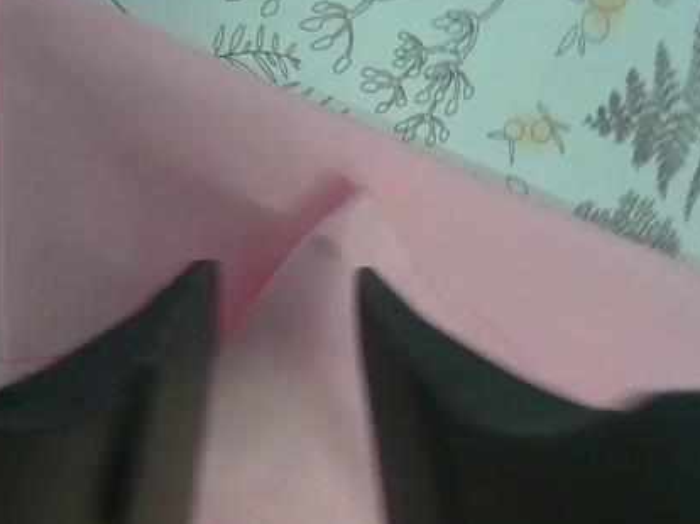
[request] Distance the end effector must still advance to draw level with the pink cloth seen at column 95, row 156 (inches)?
[reply] approximately 0.9 inches
[request] What left-right shift would put the TCP in line with the pink cloth seen at column 95, row 156 (inches)?
[reply] 1.7 inches left
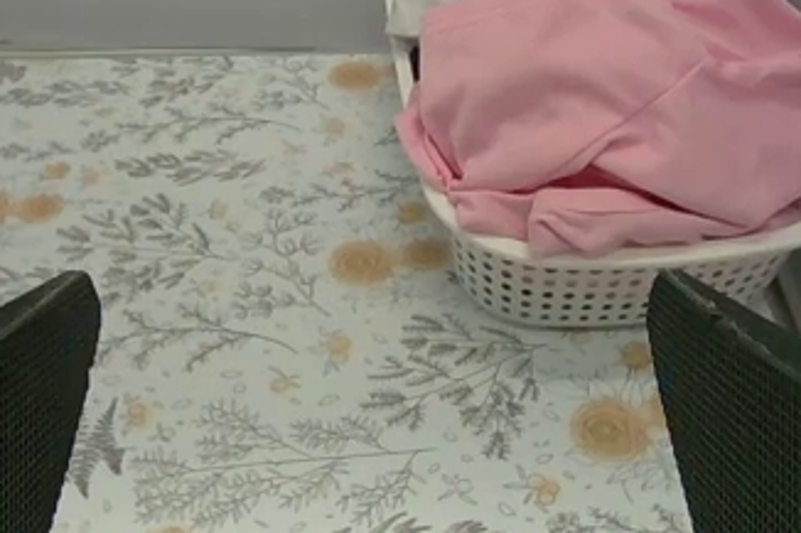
[request] Distance the end effector must still advance to draw level with the pink cloth seen at column 605, row 109 (inches)?
[reply] approximately 9.9 inches
[request] What left-right shift would put the TCP in line with the pink cloth seen at column 605, row 109 (inches)?
[reply] 4.4 inches right
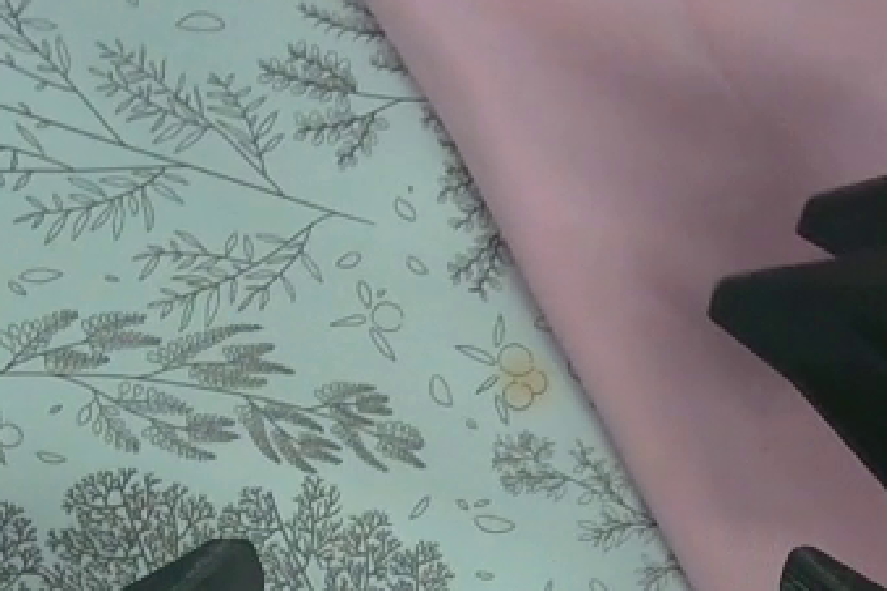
[request] Distance the end effector must still advance to draw level with the pink cloth seen at column 673, row 19 (inches)?
[reply] approximately 8.0 inches
[request] What left-right shift would put the TCP in line with the pink cloth seen at column 673, row 19 (inches)?
[reply] 1.7 inches right
